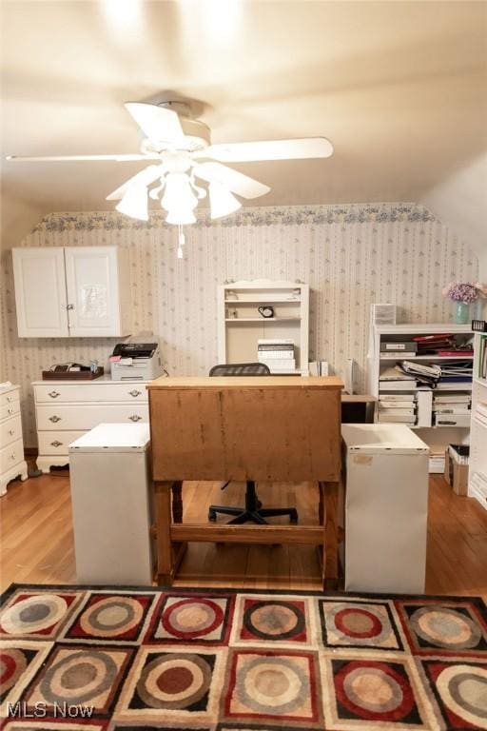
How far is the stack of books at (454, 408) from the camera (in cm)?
395.1
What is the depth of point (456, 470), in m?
3.568
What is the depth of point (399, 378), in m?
3.951
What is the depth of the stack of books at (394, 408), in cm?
395.9
